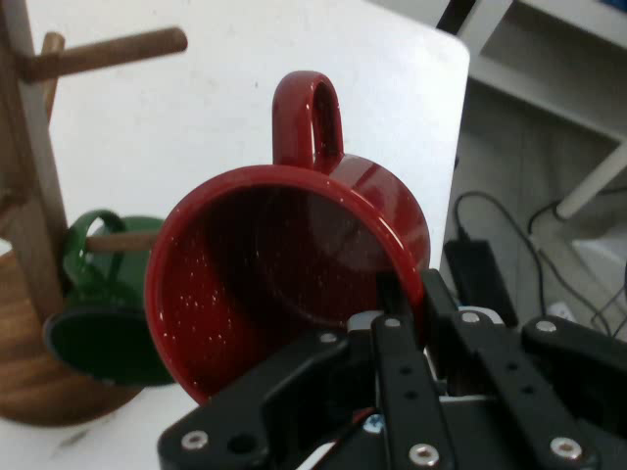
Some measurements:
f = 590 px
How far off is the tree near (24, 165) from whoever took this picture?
Around 9.6 inches.
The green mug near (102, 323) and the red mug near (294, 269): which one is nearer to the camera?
The red mug is closer.
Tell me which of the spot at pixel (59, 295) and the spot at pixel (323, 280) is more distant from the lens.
The spot at pixel (59, 295) is more distant.
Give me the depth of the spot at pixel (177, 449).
The spot at pixel (177, 449) sits about 4.2 inches away.
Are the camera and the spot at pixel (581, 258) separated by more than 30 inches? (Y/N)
Y
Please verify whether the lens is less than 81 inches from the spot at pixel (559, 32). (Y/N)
Y
